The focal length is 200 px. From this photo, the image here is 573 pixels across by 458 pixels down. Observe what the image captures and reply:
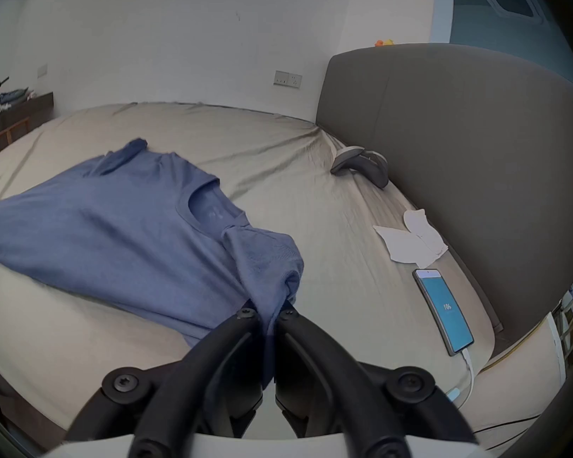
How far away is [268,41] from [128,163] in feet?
3.905

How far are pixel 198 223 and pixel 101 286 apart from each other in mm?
146

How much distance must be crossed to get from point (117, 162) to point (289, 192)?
390 mm

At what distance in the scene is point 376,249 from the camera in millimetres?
320

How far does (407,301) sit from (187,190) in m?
0.378

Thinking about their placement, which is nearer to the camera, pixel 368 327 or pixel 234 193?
pixel 368 327

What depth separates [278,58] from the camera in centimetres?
96.6

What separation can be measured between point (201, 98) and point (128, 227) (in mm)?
1261

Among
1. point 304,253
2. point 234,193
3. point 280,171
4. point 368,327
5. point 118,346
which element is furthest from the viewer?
point 280,171

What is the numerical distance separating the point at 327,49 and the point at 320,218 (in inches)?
51.87

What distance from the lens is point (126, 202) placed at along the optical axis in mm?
240

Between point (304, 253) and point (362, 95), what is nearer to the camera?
point (304, 253)

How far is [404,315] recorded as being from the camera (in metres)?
0.230

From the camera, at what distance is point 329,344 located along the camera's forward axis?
0.068m

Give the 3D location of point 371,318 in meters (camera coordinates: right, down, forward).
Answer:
(0.105, 0.110, 0.219)

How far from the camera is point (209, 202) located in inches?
11.74

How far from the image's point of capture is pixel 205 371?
51mm

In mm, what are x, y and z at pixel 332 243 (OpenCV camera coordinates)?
(72, 23, 307)

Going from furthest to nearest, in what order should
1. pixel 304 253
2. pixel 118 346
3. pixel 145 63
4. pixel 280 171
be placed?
pixel 145 63 → pixel 280 171 → pixel 304 253 → pixel 118 346

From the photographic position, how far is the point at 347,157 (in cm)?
49.5

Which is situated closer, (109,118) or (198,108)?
(109,118)

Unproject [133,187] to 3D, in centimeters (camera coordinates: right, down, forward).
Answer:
(-26.3, -6.9, 27.3)

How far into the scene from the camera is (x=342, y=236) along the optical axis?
0.326 m
